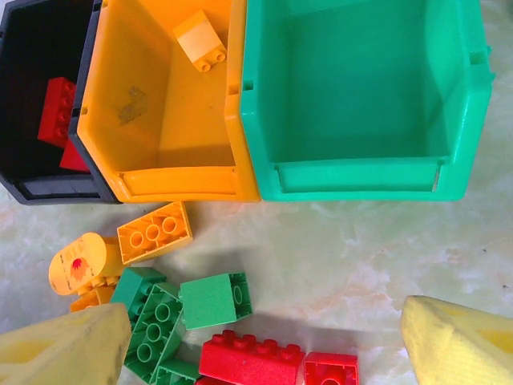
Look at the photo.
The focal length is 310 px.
Project the fingertip-to-green bin seen at 353,89 vector onto the approach axis: how long is it?
Answer: 0.180 m
Looking at the gripper, is the green bin seen at 353,89 off to its left or its right?
Answer: right
How much more must the gripper move forward for its fingers to be level with the black bin seen at 48,193?
Answer: 0.187 m
How far across, left or right, is the black bin seen at 48,193 from the jaws?
Answer: left by 0.194 m
